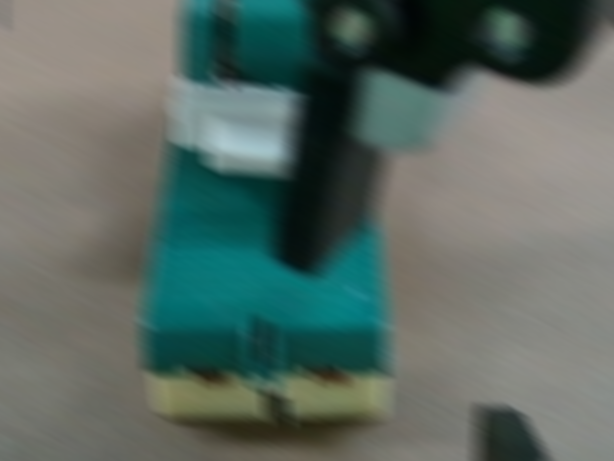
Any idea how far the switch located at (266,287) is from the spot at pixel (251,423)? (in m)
Approximately 0.03 metres.
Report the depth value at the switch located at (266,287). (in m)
Approximately 0.15 metres.
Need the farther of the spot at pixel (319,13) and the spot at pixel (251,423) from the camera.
The spot at pixel (251,423).
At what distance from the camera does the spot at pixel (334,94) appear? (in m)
Approximately 0.11 metres.
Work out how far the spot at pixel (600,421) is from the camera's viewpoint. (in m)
Approximately 0.16 metres.
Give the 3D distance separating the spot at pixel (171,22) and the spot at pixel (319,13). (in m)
Approximately 0.17 metres.
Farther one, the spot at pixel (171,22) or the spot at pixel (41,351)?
The spot at pixel (171,22).
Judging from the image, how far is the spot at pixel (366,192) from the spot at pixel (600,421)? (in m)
Approximately 0.07 metres.
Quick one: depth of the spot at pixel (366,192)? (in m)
Approximately 0.13 metres.
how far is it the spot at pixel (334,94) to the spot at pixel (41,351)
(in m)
Approximately 0.10 metres.
